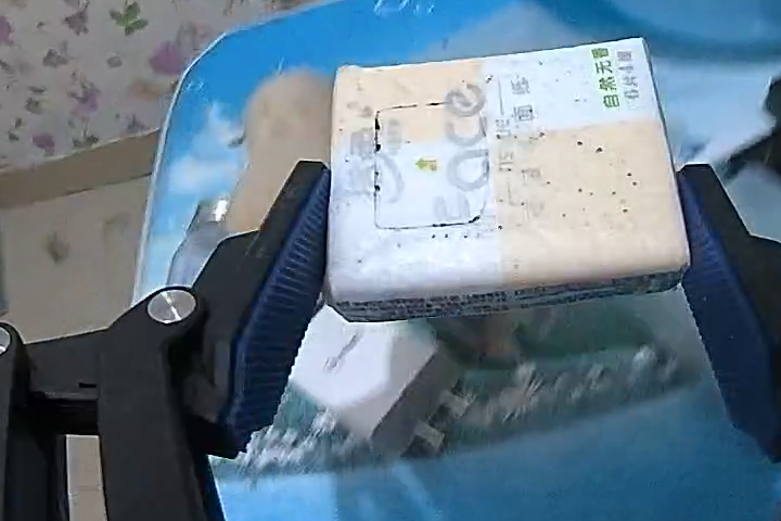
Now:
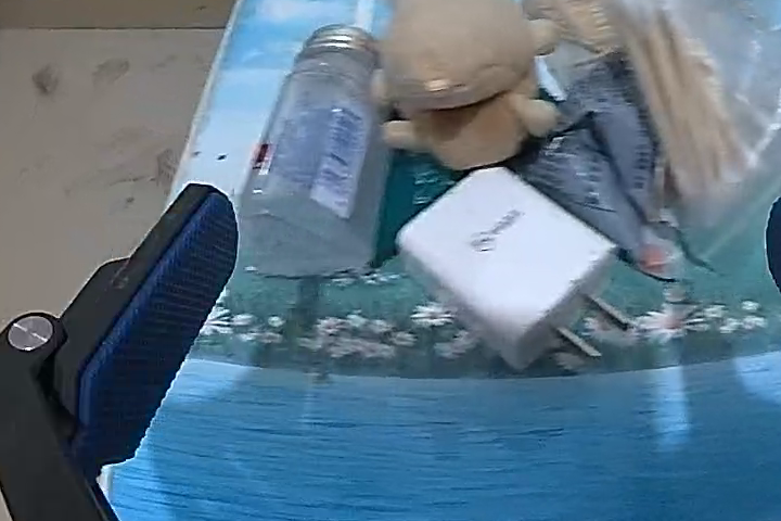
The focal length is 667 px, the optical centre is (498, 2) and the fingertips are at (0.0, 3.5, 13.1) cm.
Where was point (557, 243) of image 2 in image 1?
[393, 355]
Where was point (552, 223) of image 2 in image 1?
[385, 339]
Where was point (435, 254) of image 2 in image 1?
[307, 379]
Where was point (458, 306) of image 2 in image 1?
[336, 415]
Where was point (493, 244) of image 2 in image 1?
[342, 364]
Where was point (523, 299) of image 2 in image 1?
[371, 405]
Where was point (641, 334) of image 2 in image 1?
[495, 414]
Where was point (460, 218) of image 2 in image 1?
[318, 348]
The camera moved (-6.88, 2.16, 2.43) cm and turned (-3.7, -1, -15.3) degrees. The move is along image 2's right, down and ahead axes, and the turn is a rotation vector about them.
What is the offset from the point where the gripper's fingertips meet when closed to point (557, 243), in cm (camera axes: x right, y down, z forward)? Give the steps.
Match in image 1: (393, 355)
Lens distortion: too large to triangulate
Depth ≈ 16.2 cm
Right of the camera ≈ 1.5 cm
Down from the camera ≈ 6.2 cm
From the fingertips = (right, down, depth) − fingertips = (1.5, 6.2, 16.2) − (0.0, 3.5, 13.1) = (1.5, 2.7, 3.1) cm
If I closed now, would that point be between the fingertips? no
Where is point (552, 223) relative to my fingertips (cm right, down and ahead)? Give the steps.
Match in image 1: (385, 339)
Lens distortion: too large to triangulate
Depth ≈ 16.7 cm
Right of the camera ≈ 1.4 cm
Down from the camera ≈ 5.8 cm
From the fingertips = (right, down, depth) − fingertips = (1.4, 5.8, 16.7) − (0.0, 3.5, 13.1) = (1.4, 2.3, 3.6) cm
If I closed now, would that point be between the fingertips? no
